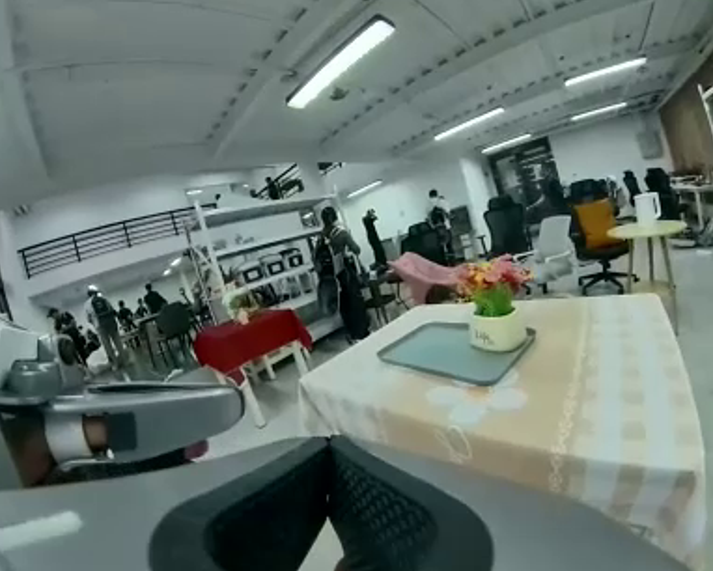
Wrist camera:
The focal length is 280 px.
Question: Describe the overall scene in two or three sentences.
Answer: This is a large, bright indoor space with long ceiling lights, office chairs, shelving and several people in the background. In front is a table with a patterned cloth, holding a tray and a small pot of colourful flowers. Dark gripper jaws reach in from the bottom edge.

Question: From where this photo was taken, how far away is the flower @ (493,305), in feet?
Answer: About 1.8 ft.

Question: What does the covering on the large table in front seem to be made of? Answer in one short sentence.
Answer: It seems to be made of fabric.

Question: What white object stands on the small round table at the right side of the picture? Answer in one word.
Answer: Kettle

